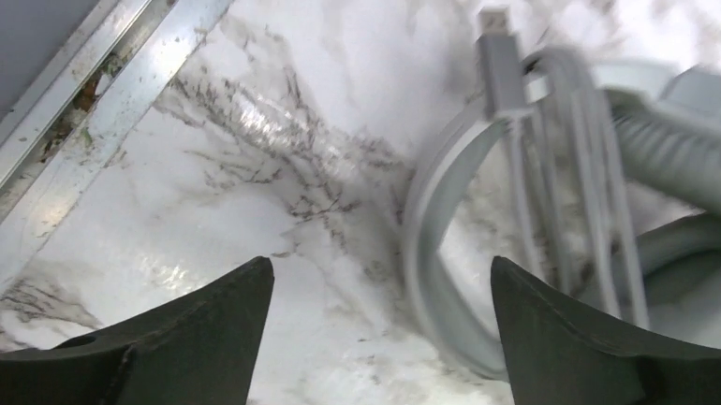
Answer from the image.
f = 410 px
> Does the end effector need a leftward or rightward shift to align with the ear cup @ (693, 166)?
Right
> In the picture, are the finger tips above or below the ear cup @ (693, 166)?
Below
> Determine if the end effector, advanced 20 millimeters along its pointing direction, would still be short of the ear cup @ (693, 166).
Yes
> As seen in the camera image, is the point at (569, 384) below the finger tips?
Yes
